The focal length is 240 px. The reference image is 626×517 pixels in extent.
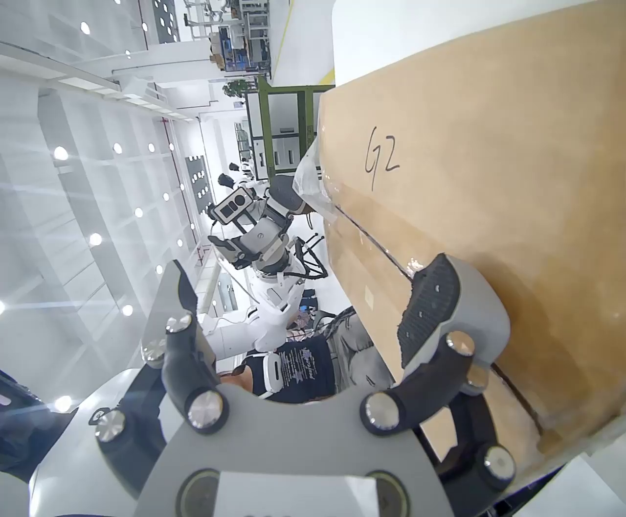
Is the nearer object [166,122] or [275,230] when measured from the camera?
[275,230]

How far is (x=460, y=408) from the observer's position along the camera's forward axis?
0.071 meters

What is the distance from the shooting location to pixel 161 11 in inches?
196.98

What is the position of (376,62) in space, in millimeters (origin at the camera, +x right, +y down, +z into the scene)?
(138, -361, 425)

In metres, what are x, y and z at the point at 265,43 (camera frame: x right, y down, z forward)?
(-0.865, -4.657, 4.975)

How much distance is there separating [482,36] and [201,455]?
150 millimetres

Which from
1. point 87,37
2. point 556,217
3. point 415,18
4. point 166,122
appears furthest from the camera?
point 166,122

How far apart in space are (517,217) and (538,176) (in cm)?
1.5

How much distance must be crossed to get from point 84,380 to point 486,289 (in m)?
5.485

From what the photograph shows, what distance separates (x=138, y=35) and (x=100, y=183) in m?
3.874

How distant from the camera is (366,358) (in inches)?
36.95

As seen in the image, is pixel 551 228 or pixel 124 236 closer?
pixel 551 228

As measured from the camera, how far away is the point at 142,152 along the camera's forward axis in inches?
221.73

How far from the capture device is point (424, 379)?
0.061m

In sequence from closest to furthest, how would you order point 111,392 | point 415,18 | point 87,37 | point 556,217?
1. point 556,217
2. point 415,18
3. point 111,392
4. point 87,37

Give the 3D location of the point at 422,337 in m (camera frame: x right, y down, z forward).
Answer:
(0.040, 0.030, 0.078)

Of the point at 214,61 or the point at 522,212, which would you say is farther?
the point at 214,61

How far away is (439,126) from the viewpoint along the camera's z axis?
102 millimetres

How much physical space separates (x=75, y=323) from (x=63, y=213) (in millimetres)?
1952

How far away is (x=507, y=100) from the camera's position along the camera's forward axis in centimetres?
7.1

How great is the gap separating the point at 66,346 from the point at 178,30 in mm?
7142

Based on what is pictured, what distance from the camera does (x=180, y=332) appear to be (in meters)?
0.078

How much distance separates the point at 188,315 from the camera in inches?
3.38
